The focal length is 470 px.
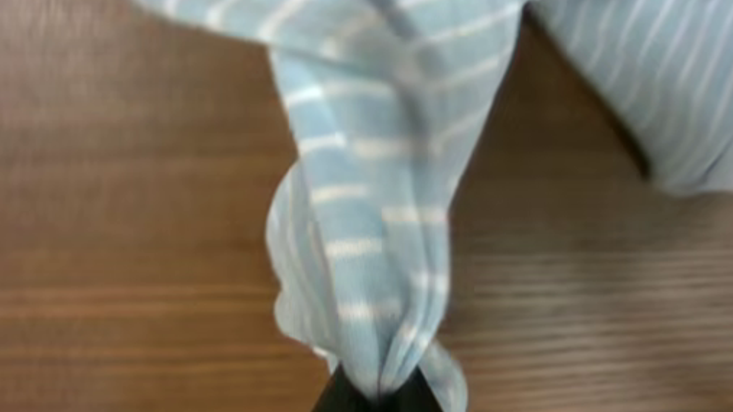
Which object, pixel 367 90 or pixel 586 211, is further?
pixel 586 211

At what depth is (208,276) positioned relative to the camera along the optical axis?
0.192 m

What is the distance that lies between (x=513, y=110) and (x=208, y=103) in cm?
11.5

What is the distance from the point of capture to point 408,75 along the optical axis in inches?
6.39

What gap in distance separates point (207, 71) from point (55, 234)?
8.5 centimetres

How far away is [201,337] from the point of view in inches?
7.97

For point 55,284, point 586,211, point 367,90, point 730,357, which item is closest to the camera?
point 367,90

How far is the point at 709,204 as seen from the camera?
0.700ft

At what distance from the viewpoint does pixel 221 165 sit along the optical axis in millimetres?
177

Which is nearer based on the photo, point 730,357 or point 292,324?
point 292,324

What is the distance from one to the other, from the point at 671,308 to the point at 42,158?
0.942ft

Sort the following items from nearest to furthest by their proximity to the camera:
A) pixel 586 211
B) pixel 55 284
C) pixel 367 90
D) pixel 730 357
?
pixel 367 90 < pixel 55 284 < pixel 586 211 < pixel 730 357

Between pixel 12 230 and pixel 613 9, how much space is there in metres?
0.237

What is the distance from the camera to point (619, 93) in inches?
7.21

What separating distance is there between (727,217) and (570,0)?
0.451ft

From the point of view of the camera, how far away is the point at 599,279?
0.723ft

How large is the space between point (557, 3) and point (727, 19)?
0.071 metres

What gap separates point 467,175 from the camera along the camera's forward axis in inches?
7.54

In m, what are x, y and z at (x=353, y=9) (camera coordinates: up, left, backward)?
(0.066, 0.004, -0.157)

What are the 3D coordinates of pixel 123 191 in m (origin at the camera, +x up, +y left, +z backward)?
(0.005, 0.089, -0.175)

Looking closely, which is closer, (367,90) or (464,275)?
(367,90)

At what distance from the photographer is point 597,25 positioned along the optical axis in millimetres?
172

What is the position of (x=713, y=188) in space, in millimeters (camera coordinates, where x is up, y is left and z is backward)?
(8, -159, -207)
